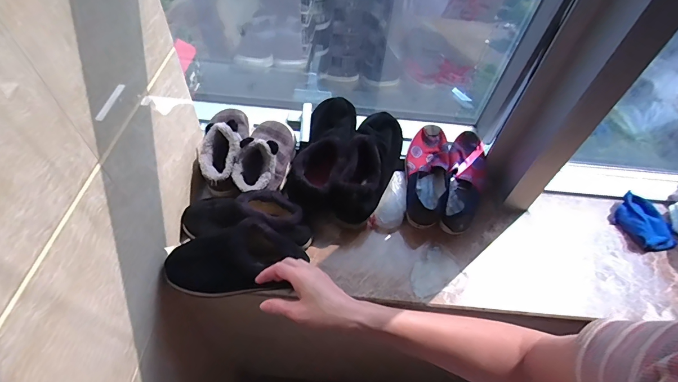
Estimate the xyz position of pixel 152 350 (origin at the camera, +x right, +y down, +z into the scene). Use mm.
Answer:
(-576, 491, 1109)

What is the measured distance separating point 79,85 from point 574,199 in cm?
90.2

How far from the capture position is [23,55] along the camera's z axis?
320 millimetres

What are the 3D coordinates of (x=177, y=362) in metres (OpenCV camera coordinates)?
(-0.512, 0.542, 1.138)

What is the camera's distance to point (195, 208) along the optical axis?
0.67 meters

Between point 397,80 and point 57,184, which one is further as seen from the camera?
point 397,80

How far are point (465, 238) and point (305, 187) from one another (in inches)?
12.85

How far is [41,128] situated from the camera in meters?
0.35

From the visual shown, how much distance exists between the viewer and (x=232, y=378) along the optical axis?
1191 mm

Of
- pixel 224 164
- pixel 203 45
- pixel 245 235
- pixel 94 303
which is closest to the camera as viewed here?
pixel 94 303

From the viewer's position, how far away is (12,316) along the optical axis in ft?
1.10

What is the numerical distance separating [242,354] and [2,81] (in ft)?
3.64

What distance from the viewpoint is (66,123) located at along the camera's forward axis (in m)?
0.38

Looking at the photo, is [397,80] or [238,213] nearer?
[238,213]

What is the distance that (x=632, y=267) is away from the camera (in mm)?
686

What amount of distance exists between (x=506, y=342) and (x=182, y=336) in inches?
41.22

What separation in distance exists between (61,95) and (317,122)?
449mm

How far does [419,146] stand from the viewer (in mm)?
775

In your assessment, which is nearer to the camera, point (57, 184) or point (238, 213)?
point (57, 184)

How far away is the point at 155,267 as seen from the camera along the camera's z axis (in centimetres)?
58.9

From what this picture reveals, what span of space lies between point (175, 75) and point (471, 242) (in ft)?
2.00

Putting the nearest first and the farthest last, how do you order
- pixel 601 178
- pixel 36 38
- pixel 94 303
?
pixel 36 38 → pixel 94 303 → pixel 601 178

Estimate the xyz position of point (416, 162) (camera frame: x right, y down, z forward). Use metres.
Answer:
(0.166, -0.060, 0.765)
